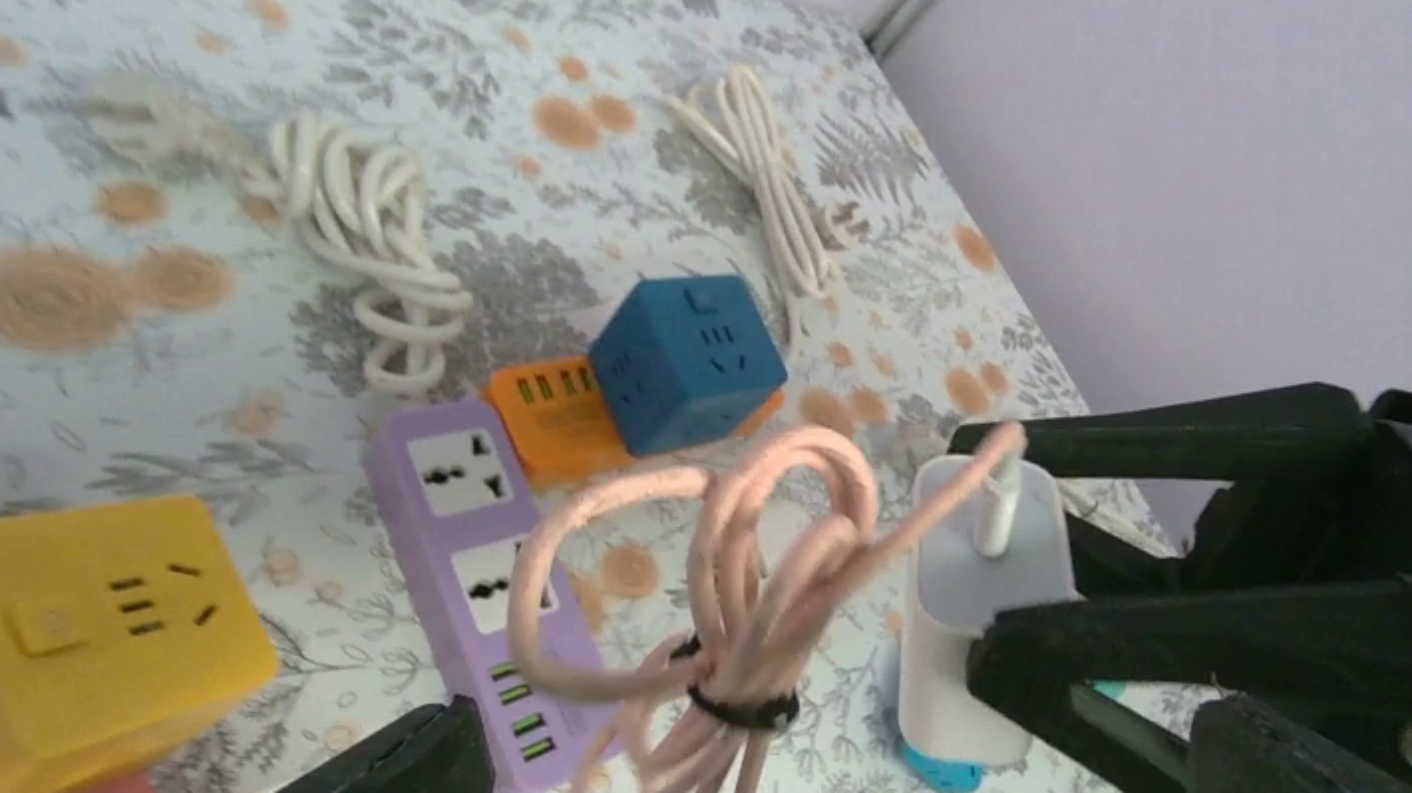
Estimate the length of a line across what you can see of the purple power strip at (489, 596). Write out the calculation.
True size ≈ 15.7 cm
Endpoints: (416, 407), (562, 782)
Size in pixels = √((562 − 416)² + (782 − 407)²) = 402 px
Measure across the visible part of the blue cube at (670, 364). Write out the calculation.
True size ≈ 8.0 cm
Endpoints: (604, 393), (765, 324)
Size in pixels = √((765 − 604)² + (393 − 324)²) = 175 px
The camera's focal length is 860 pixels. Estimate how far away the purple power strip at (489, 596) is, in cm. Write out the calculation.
Depth = focal length × true size ÷ size in pixels = 860 × 15.7 ÷ 402 = 33.6 cm
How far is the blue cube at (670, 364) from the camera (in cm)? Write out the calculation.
Depth = focal length × true size ÷ size in pixels = 860 × 8.0 ÷ 175 = 39.3 cm
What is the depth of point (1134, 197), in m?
0.72
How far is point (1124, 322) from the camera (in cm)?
74.9
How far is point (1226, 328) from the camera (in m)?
0.69
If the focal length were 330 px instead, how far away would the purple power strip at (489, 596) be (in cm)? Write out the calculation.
Depth = focal length × true size ÷ size in pixels = 330 × 15.7 ÷ 402 = 12.9 cm
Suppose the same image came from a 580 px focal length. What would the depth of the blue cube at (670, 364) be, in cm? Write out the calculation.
Depth = focal length × true size ÷ size in pixels = 580 × 8.0 ÷ 175 = 26.5 cm
